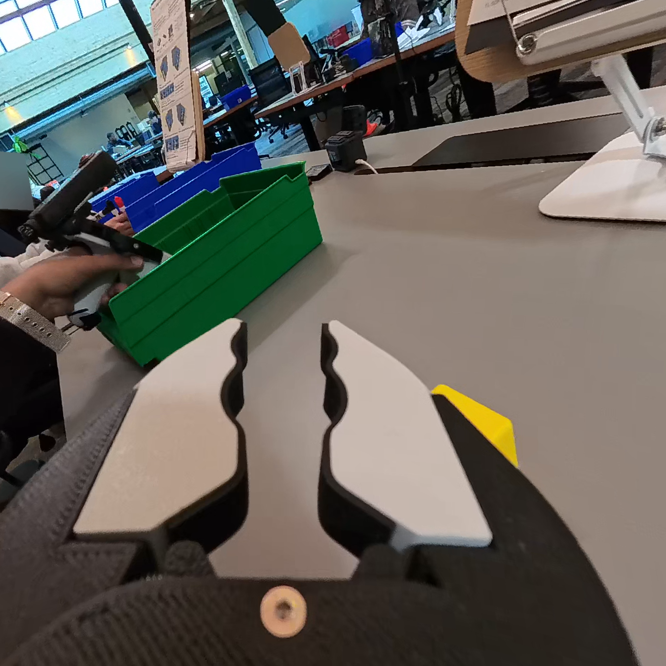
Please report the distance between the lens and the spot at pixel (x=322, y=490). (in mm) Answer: Around 78 mm
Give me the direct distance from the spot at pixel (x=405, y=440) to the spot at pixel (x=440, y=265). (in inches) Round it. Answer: Around 13 in
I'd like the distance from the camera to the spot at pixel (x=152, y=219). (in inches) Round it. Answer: Around 36 in
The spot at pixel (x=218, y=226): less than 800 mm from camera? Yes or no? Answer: Yes
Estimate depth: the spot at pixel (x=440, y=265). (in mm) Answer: Around 380 mm
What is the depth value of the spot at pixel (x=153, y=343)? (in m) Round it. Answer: Around 0.37 m
